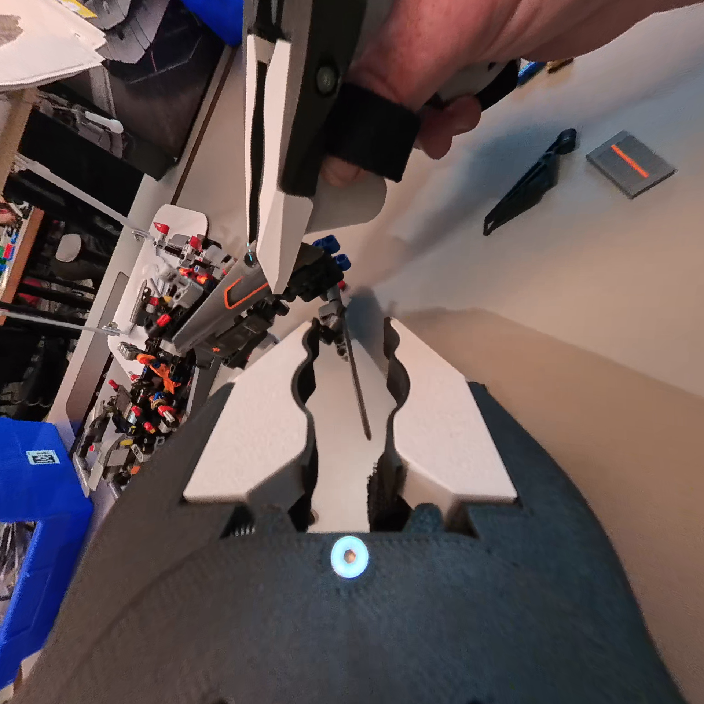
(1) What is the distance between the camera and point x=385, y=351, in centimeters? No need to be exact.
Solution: 13
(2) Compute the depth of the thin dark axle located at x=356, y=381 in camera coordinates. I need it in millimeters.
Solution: 189
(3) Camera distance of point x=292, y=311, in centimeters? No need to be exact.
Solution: 24
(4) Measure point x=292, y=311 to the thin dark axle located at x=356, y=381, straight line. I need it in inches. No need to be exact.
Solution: 4
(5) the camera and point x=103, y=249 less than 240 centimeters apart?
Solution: yes
